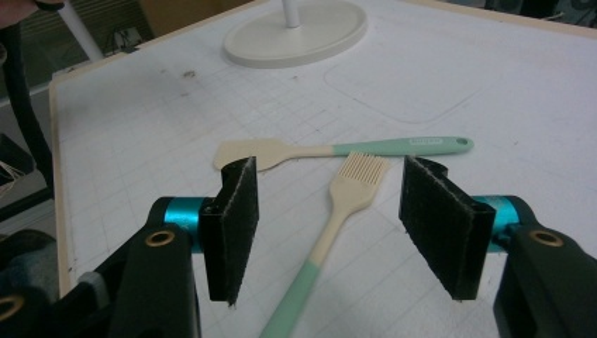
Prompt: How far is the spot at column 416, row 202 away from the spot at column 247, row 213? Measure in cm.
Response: It's about 5.2cm.

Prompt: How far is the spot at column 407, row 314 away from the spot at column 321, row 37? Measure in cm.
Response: It's about 34.3cm.

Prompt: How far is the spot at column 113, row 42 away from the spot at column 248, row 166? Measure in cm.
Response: It's about 254.6cm.

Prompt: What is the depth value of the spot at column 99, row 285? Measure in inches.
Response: I'd estimate 2.5in.

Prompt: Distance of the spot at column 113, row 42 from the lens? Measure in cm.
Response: I'd say 212.0cm.

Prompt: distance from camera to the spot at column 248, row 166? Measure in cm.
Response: Depth: 10.0cm.

